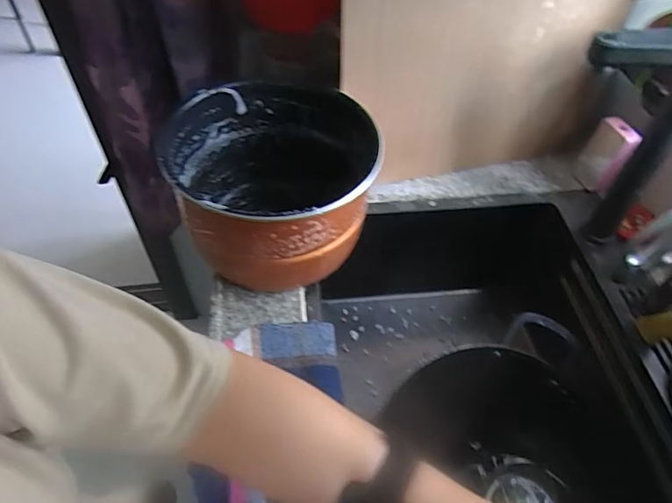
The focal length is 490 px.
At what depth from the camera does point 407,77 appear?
636mm

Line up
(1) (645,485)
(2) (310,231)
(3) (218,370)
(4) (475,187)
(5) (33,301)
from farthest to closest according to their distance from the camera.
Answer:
(4) (475,187)
(1) (645,485)
(2) (310,231)
(3) (218,370)
(5) (33,301)

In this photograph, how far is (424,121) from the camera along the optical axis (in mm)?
682

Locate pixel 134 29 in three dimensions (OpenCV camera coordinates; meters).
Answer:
(-0.308, -0.340, 0.747)

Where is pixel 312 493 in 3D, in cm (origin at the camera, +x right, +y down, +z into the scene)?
(-1.3, 14.0, 28.1)

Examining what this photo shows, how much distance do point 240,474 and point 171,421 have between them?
0.059 metres

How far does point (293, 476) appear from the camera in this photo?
0.282 m

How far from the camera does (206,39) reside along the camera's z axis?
74.3 centimetres

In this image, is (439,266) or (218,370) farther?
(439,266)

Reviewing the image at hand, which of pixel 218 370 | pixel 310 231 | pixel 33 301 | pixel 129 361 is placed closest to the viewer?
pixel 33 301

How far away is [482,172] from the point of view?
753 mm

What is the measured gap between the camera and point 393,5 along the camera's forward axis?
1.872ft

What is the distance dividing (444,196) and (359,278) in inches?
7.49

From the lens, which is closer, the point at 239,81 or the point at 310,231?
the point at 310,231

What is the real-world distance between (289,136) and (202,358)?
44.3 centimetres

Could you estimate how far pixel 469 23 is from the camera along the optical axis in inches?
23.41

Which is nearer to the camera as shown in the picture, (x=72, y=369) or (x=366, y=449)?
(x=72, y=369)

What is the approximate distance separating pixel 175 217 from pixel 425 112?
52.7 cm

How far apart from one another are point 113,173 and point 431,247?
653 mm

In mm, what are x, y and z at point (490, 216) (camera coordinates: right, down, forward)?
(226, -52, 713)

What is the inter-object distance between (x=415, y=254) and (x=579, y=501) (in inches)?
15.50

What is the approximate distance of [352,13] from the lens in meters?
0.571

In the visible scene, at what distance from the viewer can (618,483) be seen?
0.605 metres
